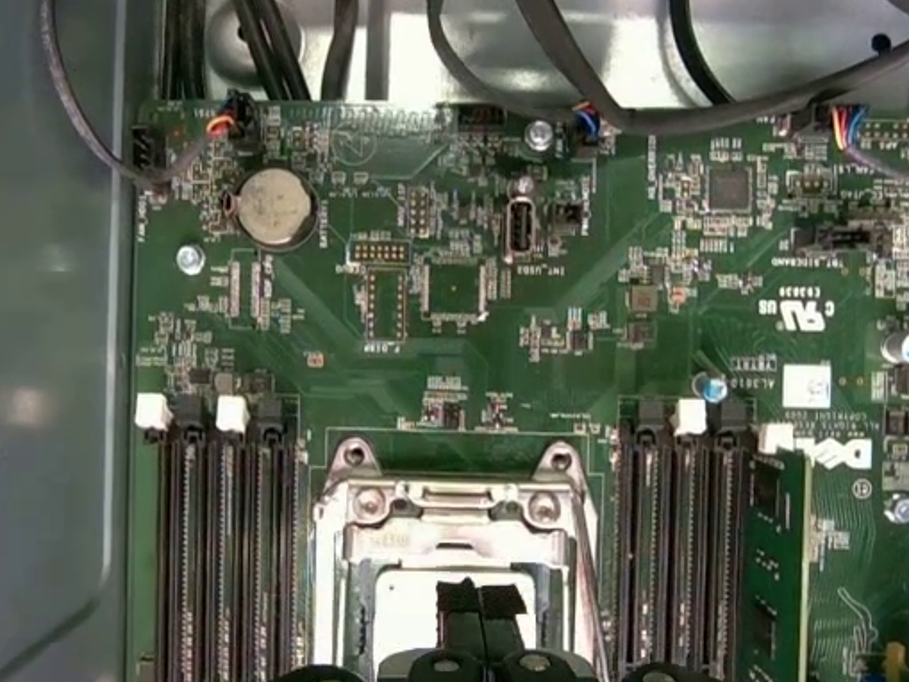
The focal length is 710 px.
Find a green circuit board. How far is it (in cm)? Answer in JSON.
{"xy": [484, 300], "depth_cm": 19.2}
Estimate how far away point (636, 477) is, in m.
0.189
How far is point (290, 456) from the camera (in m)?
0.190
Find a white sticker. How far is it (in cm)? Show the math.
Pixel: (806, 382)
Opposite edges: (783, 386), (831, 386)
Size in pixels = 831 − 783 = 48 px
Physical size ≈ 1.3 cm
Depth = focal length × physical size ÷ size in pixels = 710 × 1.3 ÷ 48 = 19.2 cm
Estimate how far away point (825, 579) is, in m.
0.191
